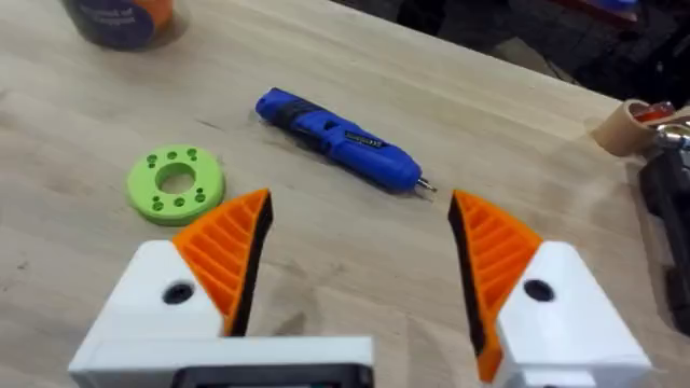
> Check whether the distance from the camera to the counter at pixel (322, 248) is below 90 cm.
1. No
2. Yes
2.
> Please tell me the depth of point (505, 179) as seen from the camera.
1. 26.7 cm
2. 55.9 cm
2.
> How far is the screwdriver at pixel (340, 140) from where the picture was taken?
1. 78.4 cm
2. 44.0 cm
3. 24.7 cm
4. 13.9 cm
2.
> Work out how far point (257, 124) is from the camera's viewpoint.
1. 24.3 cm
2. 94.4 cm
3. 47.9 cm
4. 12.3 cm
3.
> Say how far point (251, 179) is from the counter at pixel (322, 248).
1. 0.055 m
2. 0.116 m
2.
